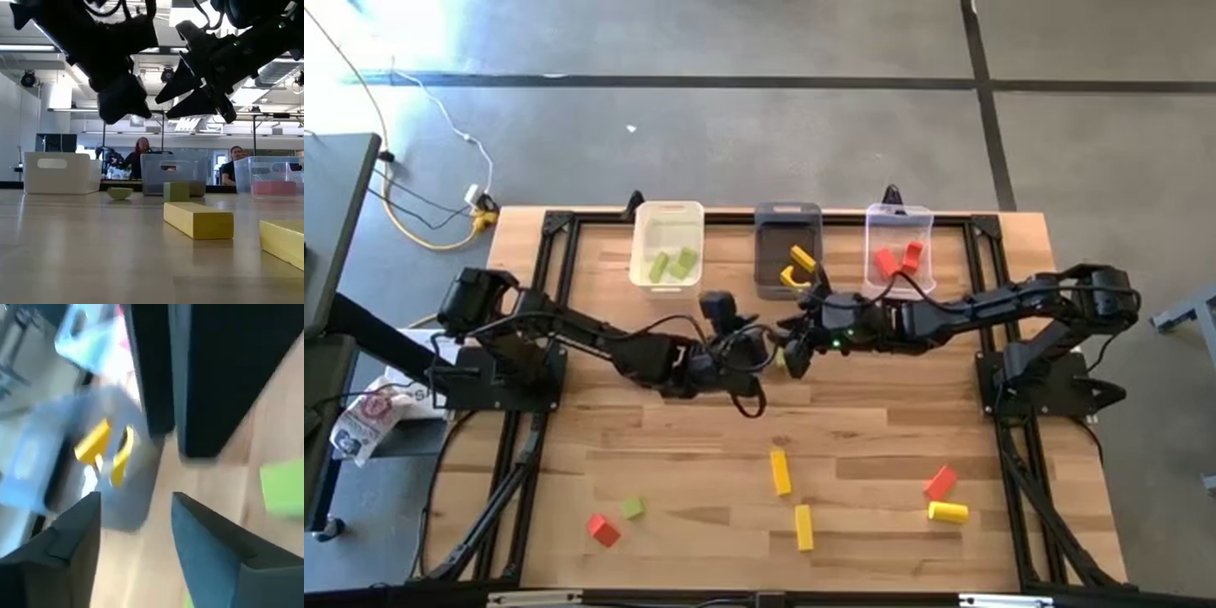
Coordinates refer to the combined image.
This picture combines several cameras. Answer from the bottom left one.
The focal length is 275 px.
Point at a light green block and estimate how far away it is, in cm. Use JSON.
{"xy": [295, 486], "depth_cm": 17.0}
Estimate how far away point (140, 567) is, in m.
0.26
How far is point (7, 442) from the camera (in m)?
3.40
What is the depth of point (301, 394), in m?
0.22
